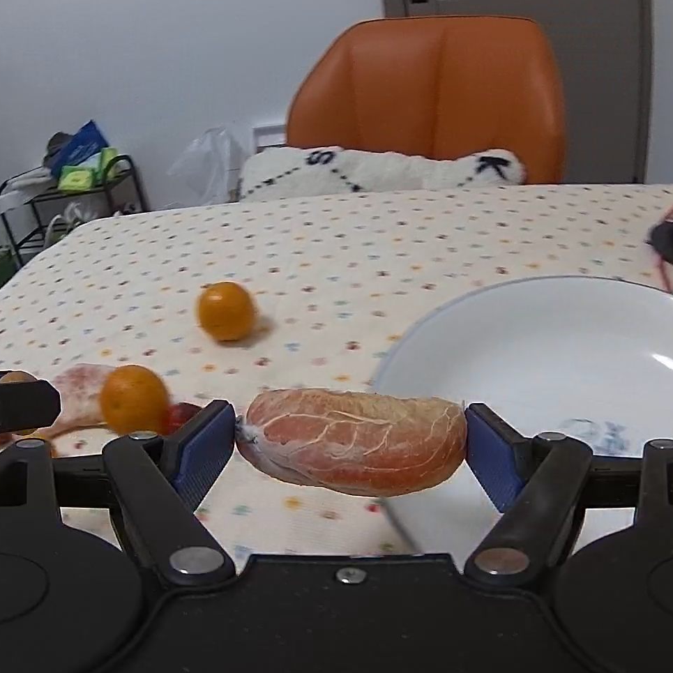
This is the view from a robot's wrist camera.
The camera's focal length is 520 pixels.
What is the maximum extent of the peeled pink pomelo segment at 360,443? ~5.8 cm.
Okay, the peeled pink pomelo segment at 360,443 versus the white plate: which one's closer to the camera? The peeled pink pomelo segment.
